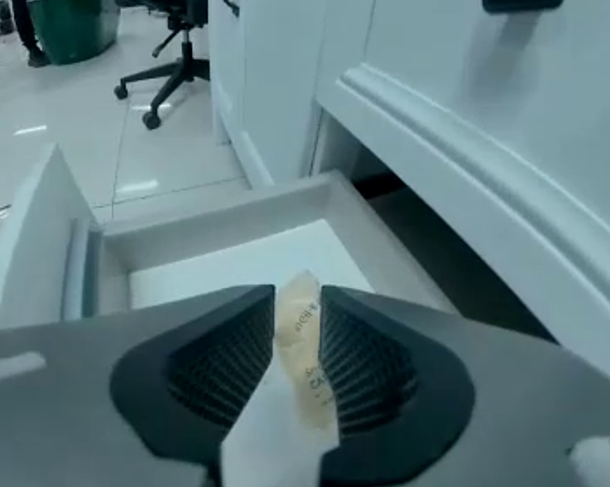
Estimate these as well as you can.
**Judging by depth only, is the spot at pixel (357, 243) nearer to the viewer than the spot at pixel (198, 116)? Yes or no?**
Yes

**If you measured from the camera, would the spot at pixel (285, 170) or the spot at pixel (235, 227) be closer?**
spot at pixel (235, 227)

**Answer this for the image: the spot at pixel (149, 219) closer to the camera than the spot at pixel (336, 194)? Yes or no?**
Yes

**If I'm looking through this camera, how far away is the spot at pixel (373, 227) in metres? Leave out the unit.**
0.226

